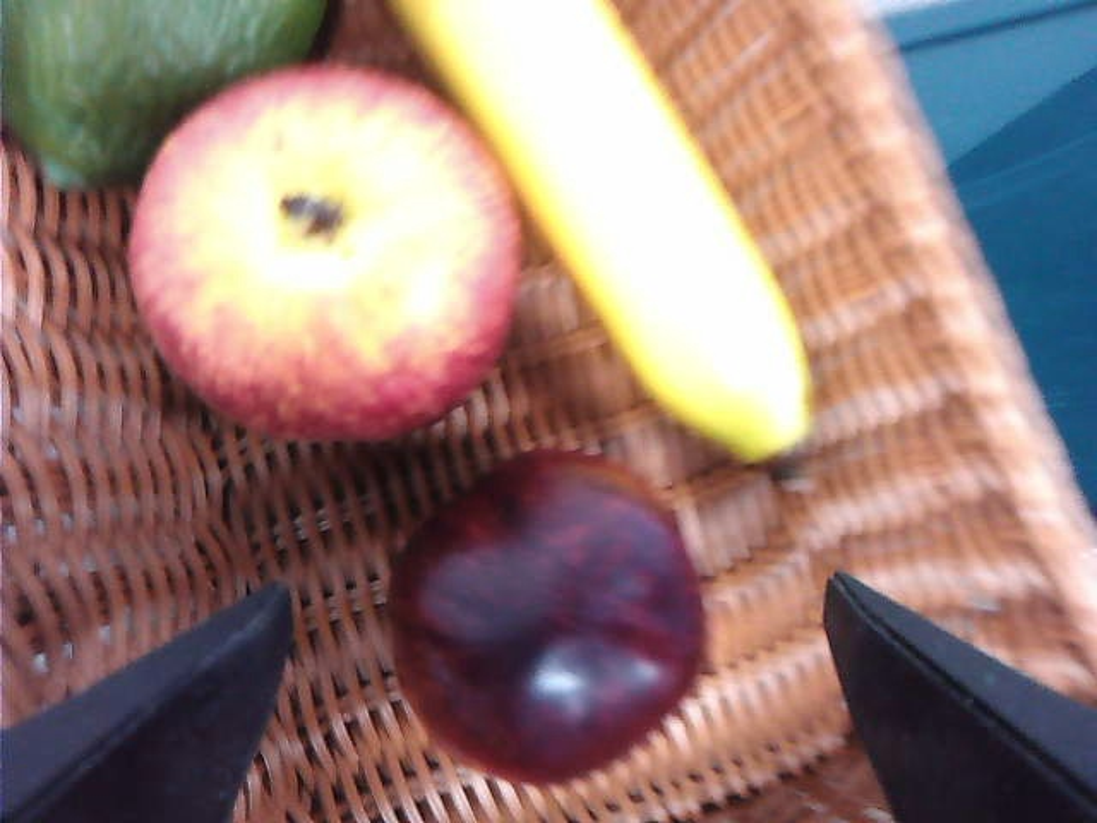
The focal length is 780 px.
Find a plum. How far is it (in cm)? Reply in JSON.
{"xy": [551, 611], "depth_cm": 12.7}
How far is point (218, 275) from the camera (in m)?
0.12
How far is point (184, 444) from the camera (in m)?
0.17
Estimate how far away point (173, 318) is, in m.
0.13
